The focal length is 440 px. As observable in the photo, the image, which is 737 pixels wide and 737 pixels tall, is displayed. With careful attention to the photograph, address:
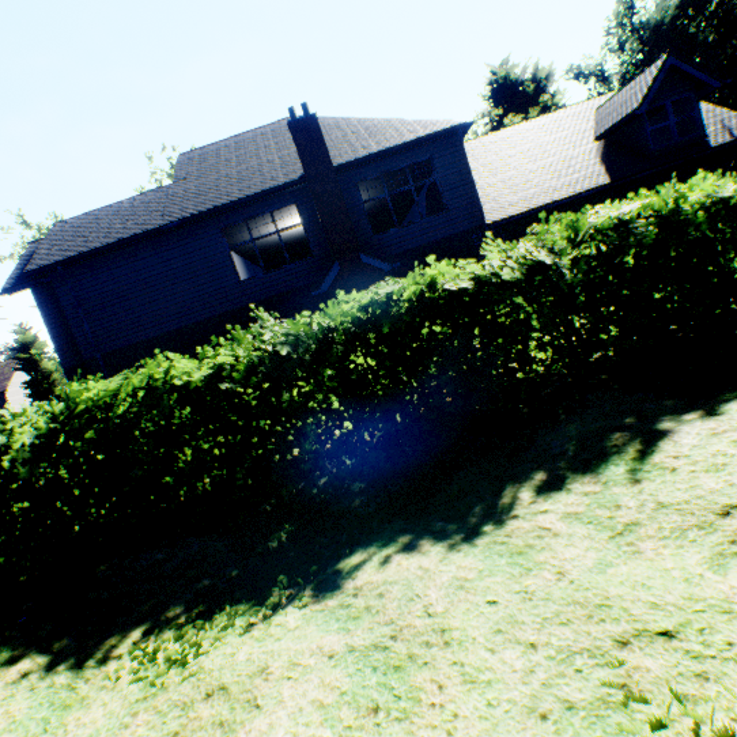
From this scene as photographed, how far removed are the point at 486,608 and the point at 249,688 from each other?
178cm

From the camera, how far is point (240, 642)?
3.71 metres

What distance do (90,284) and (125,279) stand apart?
49.1 inches

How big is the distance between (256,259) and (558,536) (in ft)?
77.0

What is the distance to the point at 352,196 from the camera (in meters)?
15.2

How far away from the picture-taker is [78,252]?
14.8 m

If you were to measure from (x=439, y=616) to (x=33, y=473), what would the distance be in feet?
19.2

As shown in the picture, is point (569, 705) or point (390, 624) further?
point (390, 624)

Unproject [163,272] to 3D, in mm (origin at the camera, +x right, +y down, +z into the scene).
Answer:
(-7252, -3418, 15121)

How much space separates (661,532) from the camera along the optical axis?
11.1 feet

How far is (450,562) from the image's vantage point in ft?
12.5

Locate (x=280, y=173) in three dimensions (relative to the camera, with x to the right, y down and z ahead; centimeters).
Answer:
(-317, -703, 1538)

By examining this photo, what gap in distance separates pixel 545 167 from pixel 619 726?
60.5 ft

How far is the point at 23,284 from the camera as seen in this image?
14714mm

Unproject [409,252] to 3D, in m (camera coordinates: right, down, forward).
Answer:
(1.45, -4.19, 15.49)

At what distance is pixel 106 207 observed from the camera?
56.1ft

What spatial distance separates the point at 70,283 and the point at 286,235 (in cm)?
975

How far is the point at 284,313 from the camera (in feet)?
50.9

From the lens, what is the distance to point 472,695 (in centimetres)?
258

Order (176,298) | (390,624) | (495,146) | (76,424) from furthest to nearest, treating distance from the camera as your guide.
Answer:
(495,146) → (176,298) → (76,424) → (390,624)

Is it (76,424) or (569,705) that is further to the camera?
(76,424)

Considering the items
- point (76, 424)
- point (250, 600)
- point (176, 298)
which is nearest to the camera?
point (250, 600)

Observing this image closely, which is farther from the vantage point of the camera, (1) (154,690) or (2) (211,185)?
(2) (211,185)
